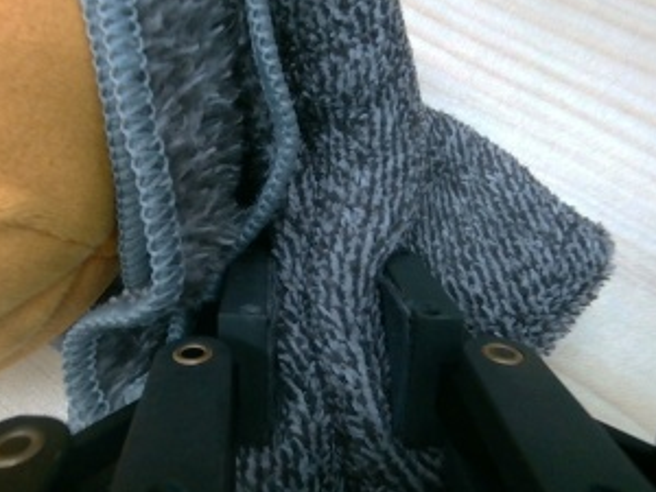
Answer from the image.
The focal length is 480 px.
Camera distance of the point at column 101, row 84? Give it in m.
The depth is 0.060 m.
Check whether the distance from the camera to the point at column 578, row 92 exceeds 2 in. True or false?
true
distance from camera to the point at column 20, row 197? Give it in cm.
Maybe 7.4 cm.
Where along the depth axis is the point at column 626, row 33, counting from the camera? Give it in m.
Somewhere near 0.142 m.
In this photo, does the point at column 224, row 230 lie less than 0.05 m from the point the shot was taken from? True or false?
false
